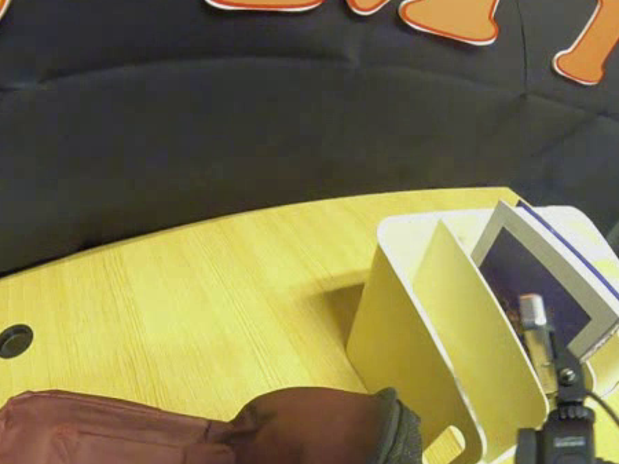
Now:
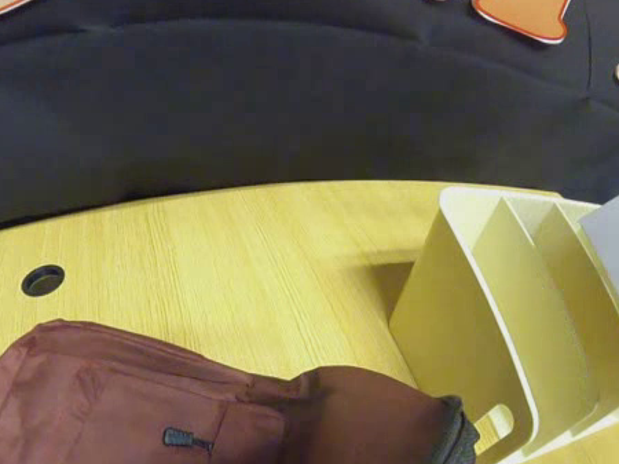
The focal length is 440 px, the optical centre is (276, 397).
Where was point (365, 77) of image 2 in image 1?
[296, 106]
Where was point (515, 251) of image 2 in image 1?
[455, 276]
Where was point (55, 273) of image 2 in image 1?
[23, 332]
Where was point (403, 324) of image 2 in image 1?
[358, 351]
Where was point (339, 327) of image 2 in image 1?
[298, 359]
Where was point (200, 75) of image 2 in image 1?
[133, 123]
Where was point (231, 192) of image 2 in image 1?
[182, 229]
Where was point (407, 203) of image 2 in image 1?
[357, 221]
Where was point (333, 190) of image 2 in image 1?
[281, 217]
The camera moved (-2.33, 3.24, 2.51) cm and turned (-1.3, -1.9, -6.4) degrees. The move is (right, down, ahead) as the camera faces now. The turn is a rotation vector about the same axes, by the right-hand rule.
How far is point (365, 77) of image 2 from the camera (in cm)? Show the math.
Match in image 1: (296, 106)
Lens distortion: too large to triangulate
Estimated depth ≈ 38.8 cm
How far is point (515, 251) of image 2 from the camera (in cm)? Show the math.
Match in image 1: (455, 276)
Lens distortion: too large to triangulate
Estimated depth ≈ 35.8 cm
